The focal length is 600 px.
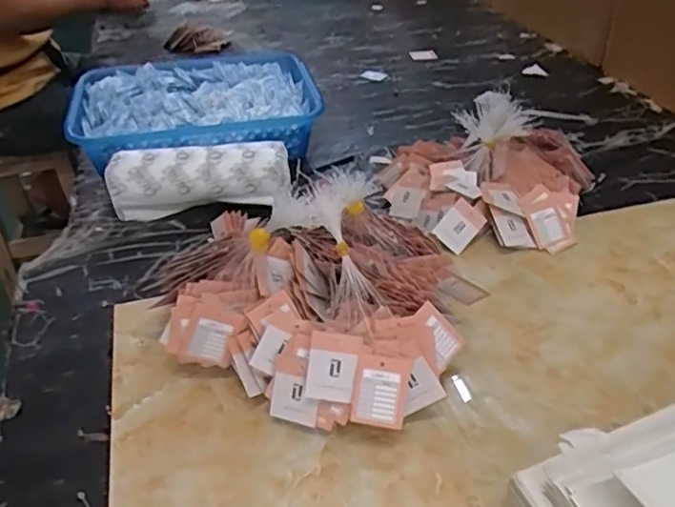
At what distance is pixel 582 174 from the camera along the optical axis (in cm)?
68.4

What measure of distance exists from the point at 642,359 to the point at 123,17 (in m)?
1.331

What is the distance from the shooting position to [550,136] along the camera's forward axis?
0.707m

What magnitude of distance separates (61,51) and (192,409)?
1.274 m

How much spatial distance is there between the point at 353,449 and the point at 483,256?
26.6 cm

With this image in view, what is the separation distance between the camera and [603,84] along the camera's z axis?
3.350ft

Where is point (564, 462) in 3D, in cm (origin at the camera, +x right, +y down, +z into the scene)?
(14.4, 13.3, 37.8)

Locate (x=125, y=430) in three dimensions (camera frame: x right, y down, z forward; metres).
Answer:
(-0.167, 0.140, 0.471)

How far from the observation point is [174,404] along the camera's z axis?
48.6 centimetres

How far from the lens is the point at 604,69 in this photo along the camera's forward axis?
107.1 centimetres

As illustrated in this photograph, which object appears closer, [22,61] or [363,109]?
[363,109]

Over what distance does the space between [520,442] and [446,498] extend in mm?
75

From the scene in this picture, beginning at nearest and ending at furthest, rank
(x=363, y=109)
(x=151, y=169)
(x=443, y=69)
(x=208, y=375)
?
(x=208, y=375) < (x=151, y=169) < (x=363, y=109) < (x=443, y=69)

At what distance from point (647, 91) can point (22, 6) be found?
47.32 inches

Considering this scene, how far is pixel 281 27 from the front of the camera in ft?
4.289

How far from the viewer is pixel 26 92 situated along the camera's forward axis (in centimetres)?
128.0

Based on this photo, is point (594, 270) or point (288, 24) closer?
point (594, 270)

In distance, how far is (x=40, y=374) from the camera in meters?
0.537

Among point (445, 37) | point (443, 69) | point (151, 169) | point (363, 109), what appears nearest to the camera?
point (151, 169)

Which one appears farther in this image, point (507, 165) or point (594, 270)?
point (507, 165)

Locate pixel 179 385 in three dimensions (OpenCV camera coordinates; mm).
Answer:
(-133, 111, 503)

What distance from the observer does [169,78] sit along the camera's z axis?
876mm

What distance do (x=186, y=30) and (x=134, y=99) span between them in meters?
0.439
